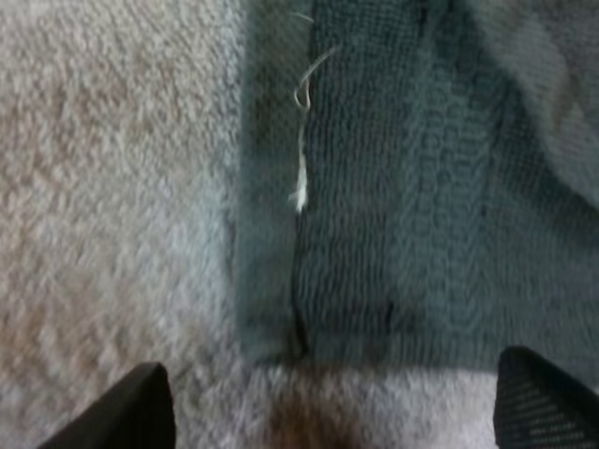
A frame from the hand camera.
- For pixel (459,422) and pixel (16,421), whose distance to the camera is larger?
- Pixel (459,422) is more distant.
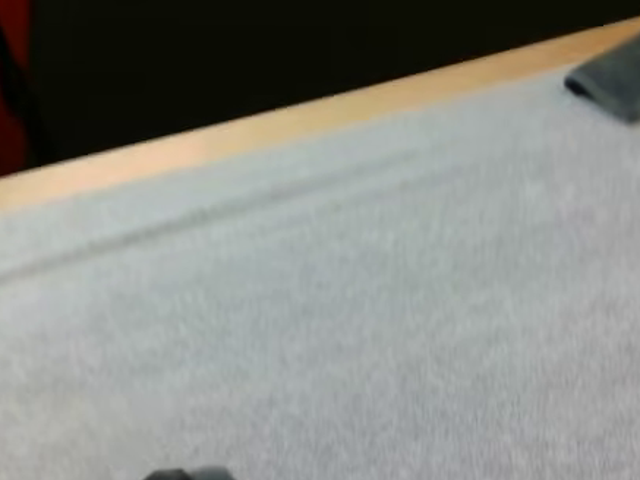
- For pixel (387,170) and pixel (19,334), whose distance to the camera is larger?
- Pixel (387,170) is more distant.
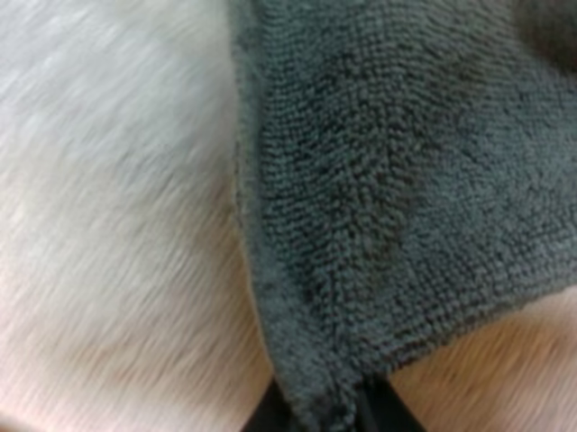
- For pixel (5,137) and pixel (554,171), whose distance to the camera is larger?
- Pixel (5,137) is more distant.
